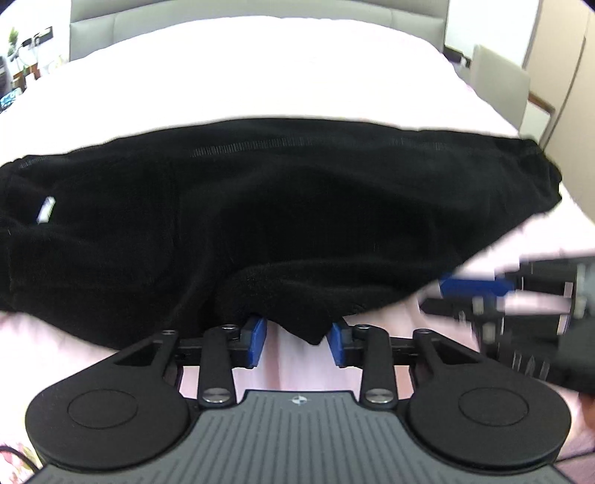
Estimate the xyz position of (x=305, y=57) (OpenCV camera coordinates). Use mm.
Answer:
(15, -485, 597)

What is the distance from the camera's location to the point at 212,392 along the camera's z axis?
0.197ft

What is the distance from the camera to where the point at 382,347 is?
8.5cm

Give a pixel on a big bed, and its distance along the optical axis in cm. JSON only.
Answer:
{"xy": [260, 67], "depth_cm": 54.3}

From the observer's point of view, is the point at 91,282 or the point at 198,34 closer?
the point at 91,282

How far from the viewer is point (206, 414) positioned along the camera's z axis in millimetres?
51

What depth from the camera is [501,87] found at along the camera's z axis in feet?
2.67

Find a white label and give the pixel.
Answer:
[46, 208]

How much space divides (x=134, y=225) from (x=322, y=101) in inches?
15.80

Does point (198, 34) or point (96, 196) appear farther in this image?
point (198, 34)

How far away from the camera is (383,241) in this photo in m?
0.18

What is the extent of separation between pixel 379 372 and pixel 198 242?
127 mm

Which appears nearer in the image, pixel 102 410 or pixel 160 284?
pixel 102 410

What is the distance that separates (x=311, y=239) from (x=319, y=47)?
2.408 ft

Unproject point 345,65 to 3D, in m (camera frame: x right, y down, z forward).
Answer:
(0.117, -0.454, 0.588)

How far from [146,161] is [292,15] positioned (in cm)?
113.2

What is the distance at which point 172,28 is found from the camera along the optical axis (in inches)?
24.81

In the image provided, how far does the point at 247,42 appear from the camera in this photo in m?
0.61

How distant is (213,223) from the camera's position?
158mm
